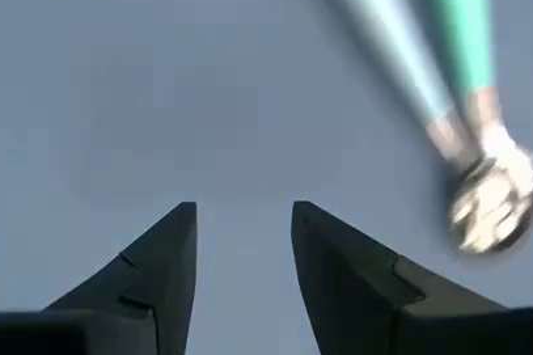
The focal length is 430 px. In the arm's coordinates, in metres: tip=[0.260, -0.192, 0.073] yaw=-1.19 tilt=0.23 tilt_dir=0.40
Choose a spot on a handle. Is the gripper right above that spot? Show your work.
Handle: pixel (465, 16)
Spot straight below the gripper: (239, 174)
Gap right in the picture ~ 0.088 m
Gap up in the picture ~ 0.065 m
Picture right, in the arm's axes = (cos(yaw), sin(yaw)) = (cos(-1.19), sin(-1.19)) = (0.372, -0.928)
Picture up, in the arm's axes = (-sin(yaw), cos(yaw)) = (0.928, 0.372)
Move = gap right * picture right + gap up * picture up = 0.088 * (0.372, -0.928) + 0.065 * (0.928, 0.372) = (0.093, -0.057) m
Target = tip + move = (0.260, -0.192) + (0.093, -0.057) = (0.353, -0.249) m
Length of the move = sqrt(0.093**2 + (-0.057)**2) = 0.109 m
Lined up (within 0.02 m)? 0.109 >= 0.02, so no
